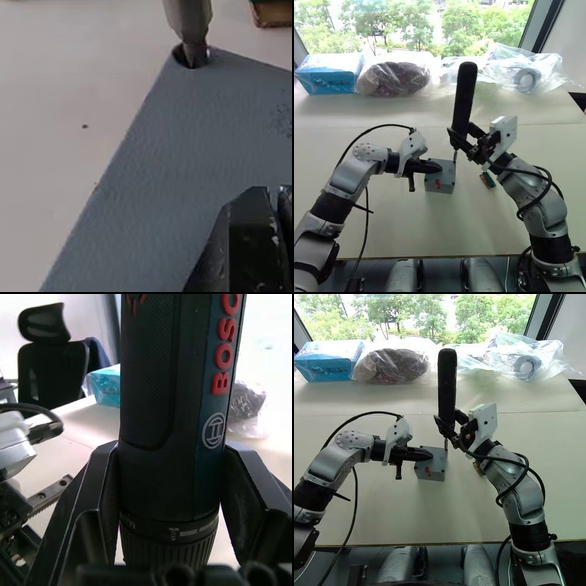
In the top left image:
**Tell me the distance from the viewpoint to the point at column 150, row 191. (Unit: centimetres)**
Approximately 10.9 cm.

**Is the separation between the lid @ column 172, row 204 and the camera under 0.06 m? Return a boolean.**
False

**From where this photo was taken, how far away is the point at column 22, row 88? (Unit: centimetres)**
Approximately 19.8 cm.

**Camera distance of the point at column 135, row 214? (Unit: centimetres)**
Approximately 10.6 cm.

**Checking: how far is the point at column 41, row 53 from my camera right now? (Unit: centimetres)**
Approximately 20.8 cm.

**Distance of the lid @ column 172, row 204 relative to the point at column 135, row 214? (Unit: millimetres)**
Approximately 7 mm.

